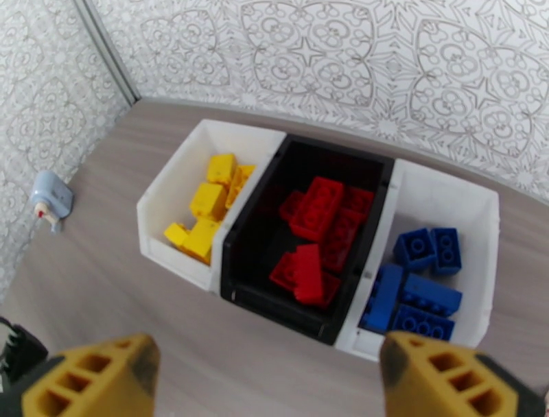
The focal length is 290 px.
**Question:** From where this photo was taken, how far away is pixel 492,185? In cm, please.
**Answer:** 30.4 cm

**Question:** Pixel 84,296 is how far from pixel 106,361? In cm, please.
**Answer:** 35.6 cm

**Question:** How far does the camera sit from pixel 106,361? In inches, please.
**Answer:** 2.6 in

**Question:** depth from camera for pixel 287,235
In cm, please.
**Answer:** 32.2 cm

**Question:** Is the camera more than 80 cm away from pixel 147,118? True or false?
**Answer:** False

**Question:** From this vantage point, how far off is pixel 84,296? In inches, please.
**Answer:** 13.1 in

